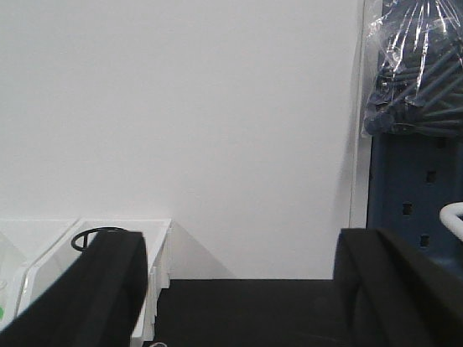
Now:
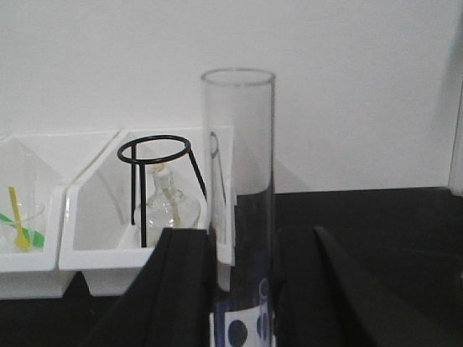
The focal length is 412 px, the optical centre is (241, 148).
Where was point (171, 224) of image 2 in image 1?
hidden
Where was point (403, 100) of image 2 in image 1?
[306, 207]
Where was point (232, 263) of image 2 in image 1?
moved
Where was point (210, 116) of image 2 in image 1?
moved
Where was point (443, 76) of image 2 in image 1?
[336, 191]
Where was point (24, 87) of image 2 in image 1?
[4, 181]
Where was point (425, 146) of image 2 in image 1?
[326, 244]
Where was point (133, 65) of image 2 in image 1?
[96, 169]
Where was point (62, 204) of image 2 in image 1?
[22, 282]
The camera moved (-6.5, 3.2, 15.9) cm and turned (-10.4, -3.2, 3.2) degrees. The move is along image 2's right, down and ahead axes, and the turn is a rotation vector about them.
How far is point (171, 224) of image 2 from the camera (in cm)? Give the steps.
Match in image 1: hidden, so can't triangulate
Depth by eye ≈ 48.3 cm
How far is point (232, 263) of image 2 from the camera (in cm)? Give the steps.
Match in image 1: it moved, so can't triangulate
Depth by eye ≈ 10.8 cm
